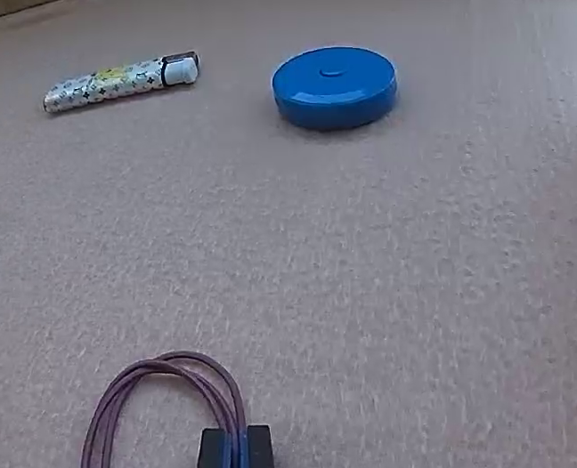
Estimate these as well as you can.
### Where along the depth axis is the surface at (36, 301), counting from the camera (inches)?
6.9 inches.

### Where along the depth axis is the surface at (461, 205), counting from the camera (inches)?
6.8 inches.

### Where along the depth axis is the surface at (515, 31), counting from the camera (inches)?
10.0 inches.

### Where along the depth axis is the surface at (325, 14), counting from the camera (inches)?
11.7 inches.

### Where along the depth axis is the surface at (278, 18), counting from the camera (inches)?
11.9 inches.

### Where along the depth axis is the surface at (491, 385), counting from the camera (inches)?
5.0 inches.

